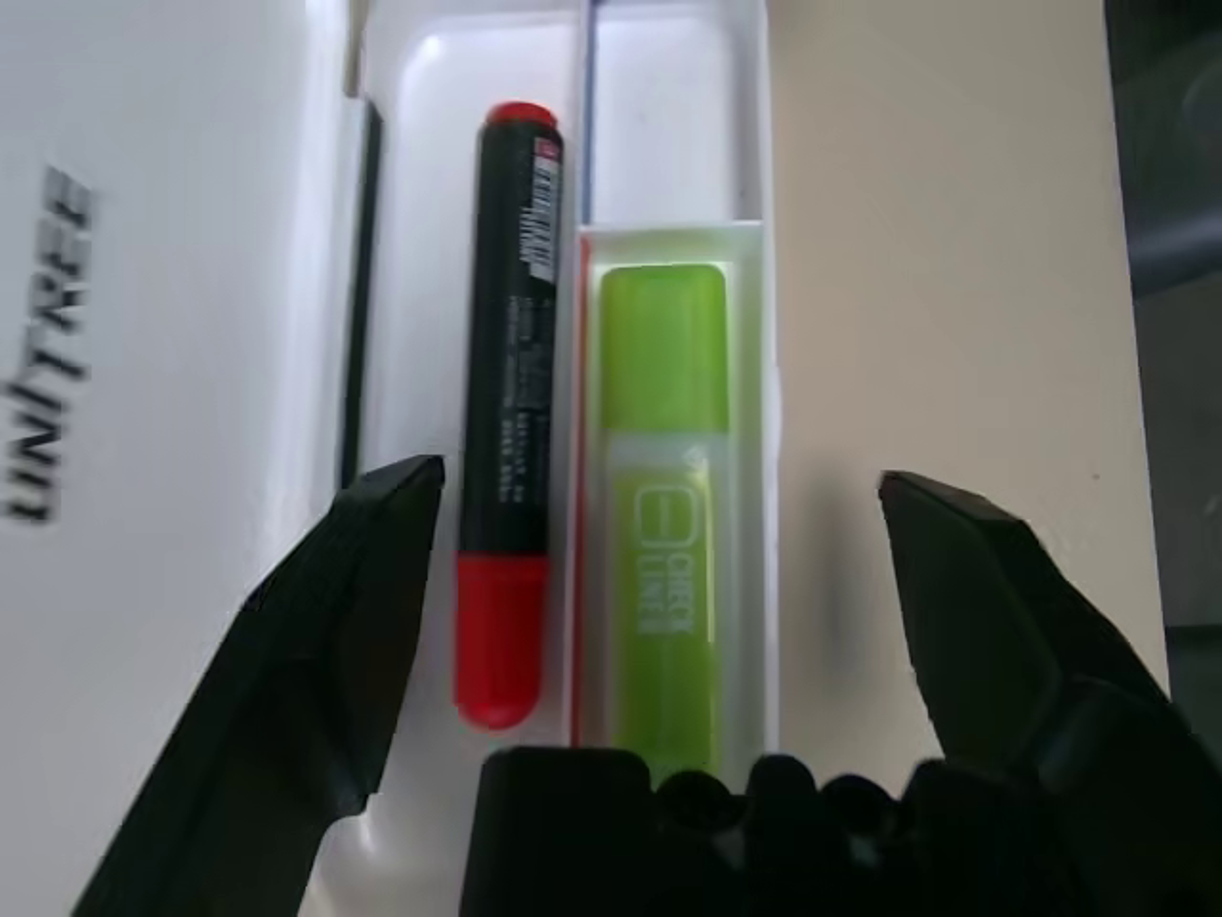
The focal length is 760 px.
**Can you estimate how wide the red-and-black marker pen at [503, 526] actually is?**
1.6cm

**Could you tell me how long the red-and-black marker pen at [503, 526] is in the real world?**
12.4cm

